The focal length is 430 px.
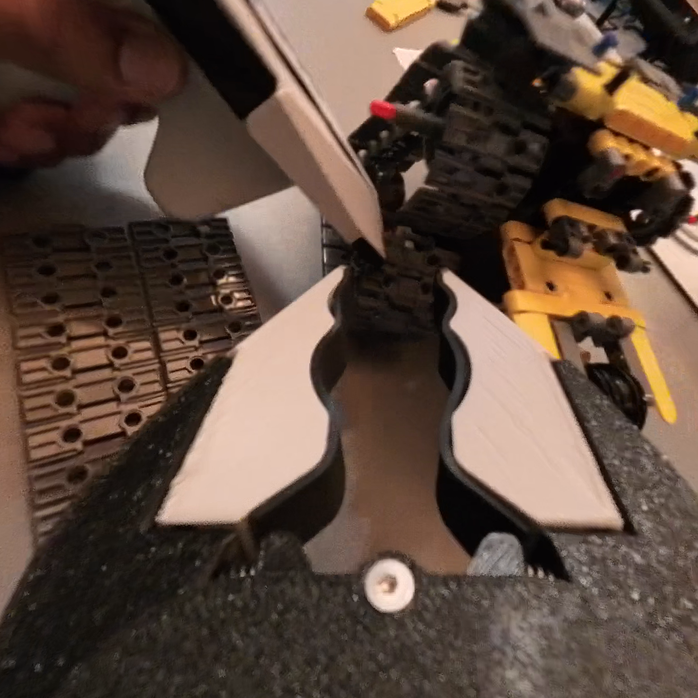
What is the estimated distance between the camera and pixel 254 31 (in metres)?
0.112

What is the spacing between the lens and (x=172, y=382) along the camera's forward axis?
0.159 metres

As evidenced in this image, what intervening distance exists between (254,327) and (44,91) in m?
0.096

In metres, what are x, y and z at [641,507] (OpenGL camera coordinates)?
(0.045, -0.024, -0.062)

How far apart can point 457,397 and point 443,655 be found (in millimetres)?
58

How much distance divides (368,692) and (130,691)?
0.080 ft

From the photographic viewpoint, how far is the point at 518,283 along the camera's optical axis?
144 mm

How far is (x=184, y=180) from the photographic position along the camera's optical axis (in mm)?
138

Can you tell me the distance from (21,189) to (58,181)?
1.2cm

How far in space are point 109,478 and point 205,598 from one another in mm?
31

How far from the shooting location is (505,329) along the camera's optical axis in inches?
3.94

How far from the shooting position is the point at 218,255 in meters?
0.184

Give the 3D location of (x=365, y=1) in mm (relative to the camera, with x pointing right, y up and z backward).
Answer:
(15, 283, -324)

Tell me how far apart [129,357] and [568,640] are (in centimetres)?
15.1

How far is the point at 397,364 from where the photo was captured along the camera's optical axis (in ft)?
0.655

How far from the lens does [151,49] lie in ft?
0.364

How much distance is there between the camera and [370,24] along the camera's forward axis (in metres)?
0.312

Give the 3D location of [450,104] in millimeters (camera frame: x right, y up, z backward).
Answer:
(33, 79, -127)
